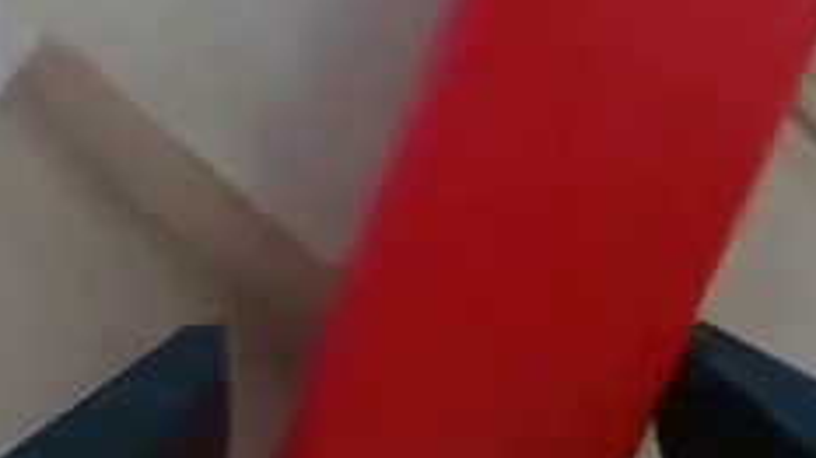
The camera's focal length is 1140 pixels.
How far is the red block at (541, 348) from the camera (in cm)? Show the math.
True size ≈ 2.9 cm
Endpoints: (349, 273), (658, 394)
Size in pixels = √((658 − 349)² + (394 − 273)²) = 332 px
Distance = focal length × true size ÷ size in pixels = 1140 × 2.9 ÷ 332 = 10.0 cm
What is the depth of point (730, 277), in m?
0.112
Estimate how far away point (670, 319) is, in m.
0.097
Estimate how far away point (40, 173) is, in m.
0.114
